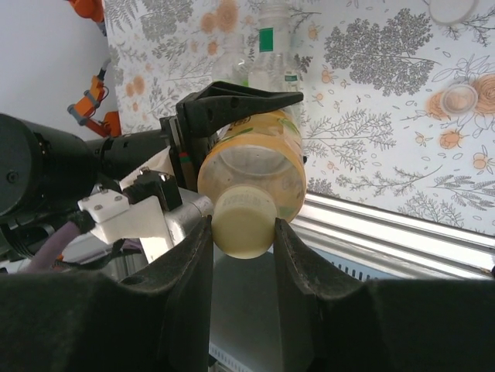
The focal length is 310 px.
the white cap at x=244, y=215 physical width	2.8 centimetres.
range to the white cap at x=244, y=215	13.5 centimetres.
